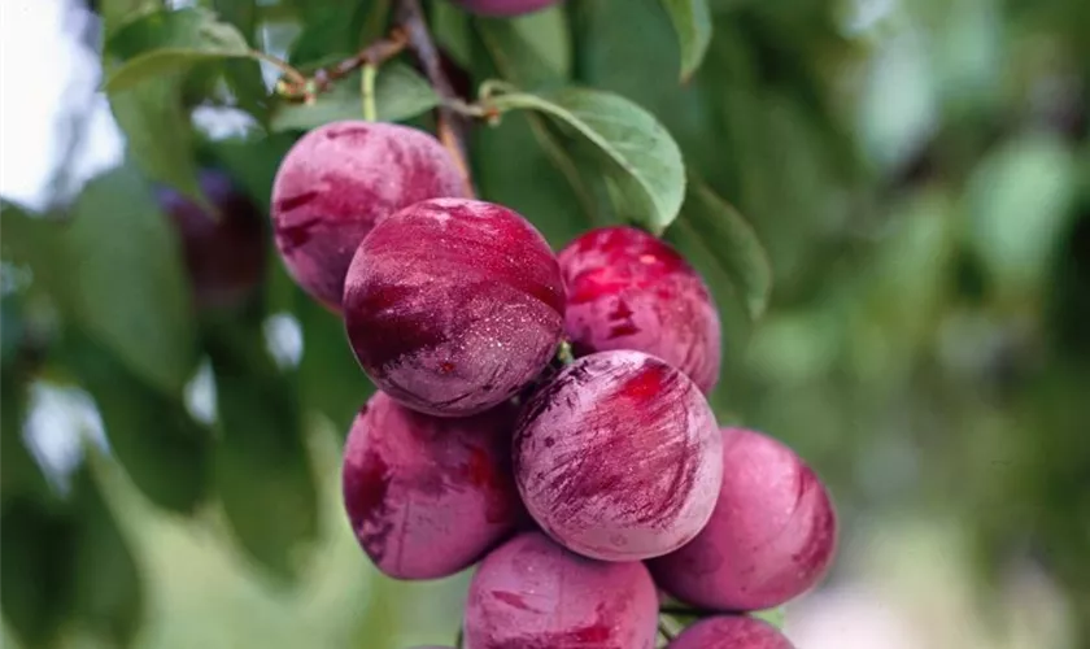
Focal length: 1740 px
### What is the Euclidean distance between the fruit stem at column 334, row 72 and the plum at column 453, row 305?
92 mm

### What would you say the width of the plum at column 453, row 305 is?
37 mm

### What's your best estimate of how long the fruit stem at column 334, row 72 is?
29 mm

